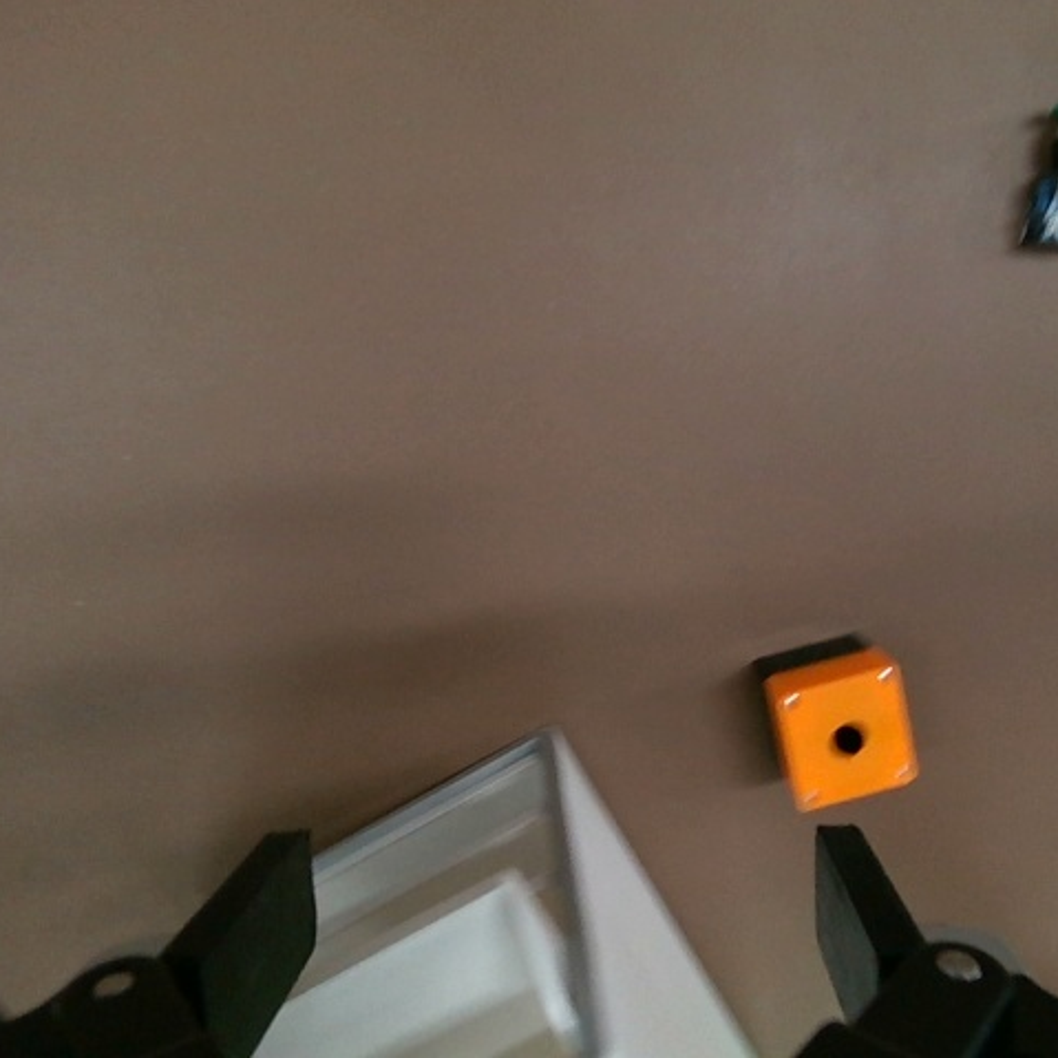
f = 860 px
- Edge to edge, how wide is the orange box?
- 7.8 centimeters
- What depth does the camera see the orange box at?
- 49.9 centimeters
